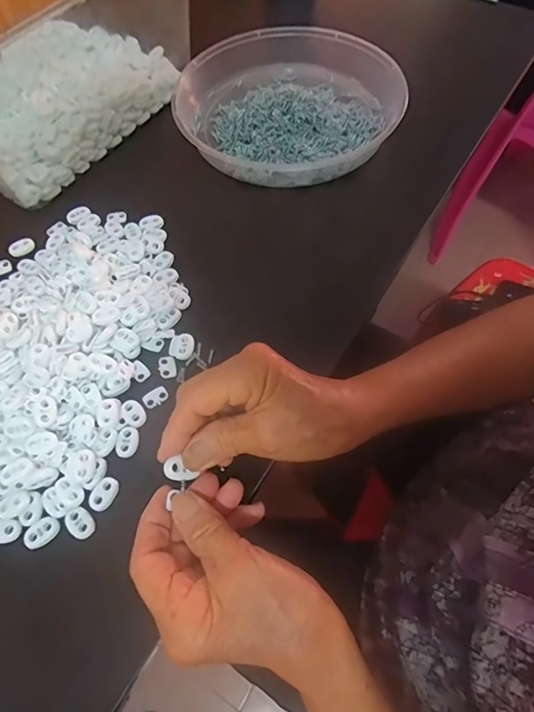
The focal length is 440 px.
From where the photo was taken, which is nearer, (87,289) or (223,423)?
(223,423)

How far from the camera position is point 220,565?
0.219 m

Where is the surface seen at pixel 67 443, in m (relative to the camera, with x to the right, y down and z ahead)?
(-0.141, 0.062, 0.312)

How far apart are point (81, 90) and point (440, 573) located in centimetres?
53.1

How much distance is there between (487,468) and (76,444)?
0.316 m

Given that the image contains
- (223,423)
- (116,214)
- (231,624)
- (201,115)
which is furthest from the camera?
(201,115)

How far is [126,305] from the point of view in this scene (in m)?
0.359

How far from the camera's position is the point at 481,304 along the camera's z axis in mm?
693

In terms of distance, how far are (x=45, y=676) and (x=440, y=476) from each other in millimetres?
339

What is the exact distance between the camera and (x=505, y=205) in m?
1.648

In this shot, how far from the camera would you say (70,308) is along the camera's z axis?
35.3 centimetres

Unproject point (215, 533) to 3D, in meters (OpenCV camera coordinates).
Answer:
(-0.028, 0.094, 0.235)

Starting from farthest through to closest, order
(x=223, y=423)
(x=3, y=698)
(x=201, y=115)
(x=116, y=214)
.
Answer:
1. (x=201, y=115)
2. (x=116, y=214)
3. (x=3, y=698)
4. (x=223, y=423)

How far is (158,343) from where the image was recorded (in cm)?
35.8

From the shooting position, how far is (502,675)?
0.236 m

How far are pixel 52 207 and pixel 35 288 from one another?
11.1cm

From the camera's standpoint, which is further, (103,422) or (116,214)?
(116,214)

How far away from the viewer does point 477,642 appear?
0.828ft

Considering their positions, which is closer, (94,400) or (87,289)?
(94,400)

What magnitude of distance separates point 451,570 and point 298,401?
16.4cm

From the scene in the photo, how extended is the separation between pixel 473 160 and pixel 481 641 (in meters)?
1.120

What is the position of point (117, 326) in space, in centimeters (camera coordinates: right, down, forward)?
(-12.0, -2.4, 35.5)

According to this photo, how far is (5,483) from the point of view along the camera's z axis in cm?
29.7
